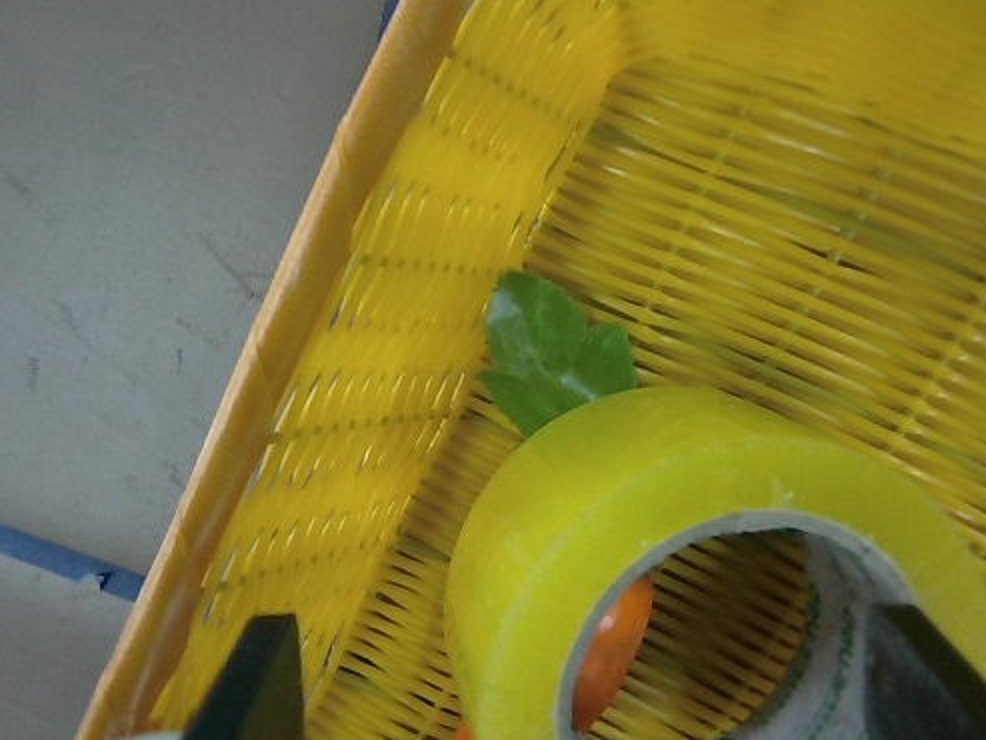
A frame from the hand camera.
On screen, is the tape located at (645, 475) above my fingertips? yes
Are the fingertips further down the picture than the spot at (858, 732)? no
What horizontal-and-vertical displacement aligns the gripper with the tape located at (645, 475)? right 1.3 cm; up 2.5 cm
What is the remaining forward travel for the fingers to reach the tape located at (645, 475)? 1.3 cm
